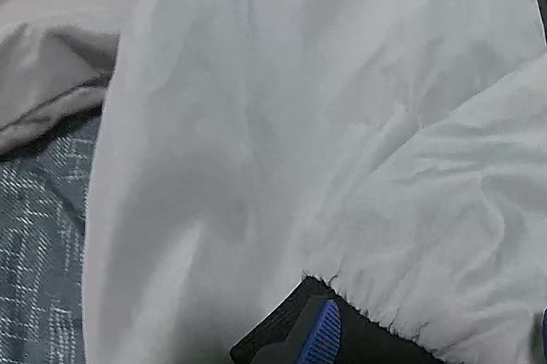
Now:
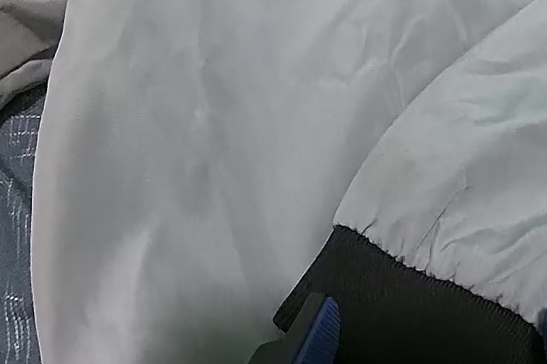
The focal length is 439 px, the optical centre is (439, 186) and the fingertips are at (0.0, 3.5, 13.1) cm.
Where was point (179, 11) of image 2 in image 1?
[225, 50]
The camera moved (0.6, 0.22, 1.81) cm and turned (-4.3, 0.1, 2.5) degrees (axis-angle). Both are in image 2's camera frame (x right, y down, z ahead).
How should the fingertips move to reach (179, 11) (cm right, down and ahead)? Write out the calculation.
In image 1: (225, 50)
Lens distortion: too large to triangulate
Depth ~ 12.0 cm
Right of the camera ~ -8.8 cm
Down from the camera ~ -5.9 cm
From the fingertips = (right, down, depth) - fingertips = (-8.8, -5.9, 12.0) - (0.0, 3.5, 13.1) = (-8.8, -9.4, -1.1) cm
Would closing now pinch that exact spot? no
